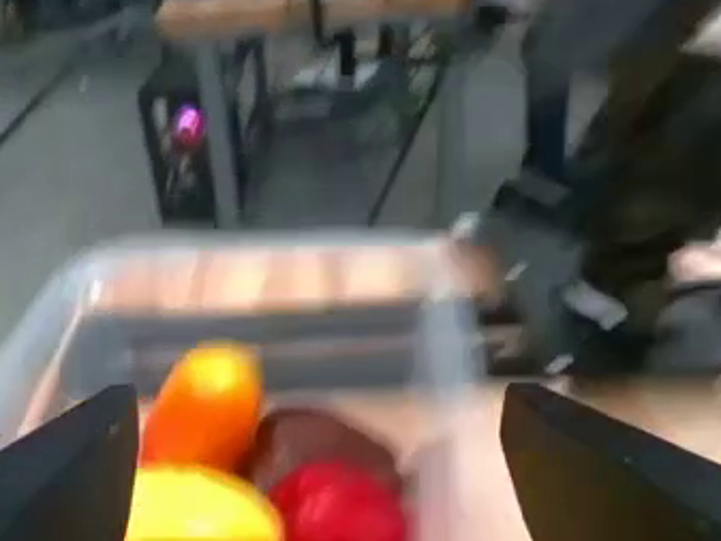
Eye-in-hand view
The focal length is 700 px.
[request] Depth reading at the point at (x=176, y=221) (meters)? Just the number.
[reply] 2.51
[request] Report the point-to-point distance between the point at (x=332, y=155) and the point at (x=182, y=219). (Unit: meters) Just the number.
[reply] 0.62
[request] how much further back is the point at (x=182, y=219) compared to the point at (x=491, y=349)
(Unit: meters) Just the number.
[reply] 2.06
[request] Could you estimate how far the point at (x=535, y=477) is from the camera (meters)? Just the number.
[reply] 0.10
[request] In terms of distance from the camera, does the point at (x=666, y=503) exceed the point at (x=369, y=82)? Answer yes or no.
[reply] No.
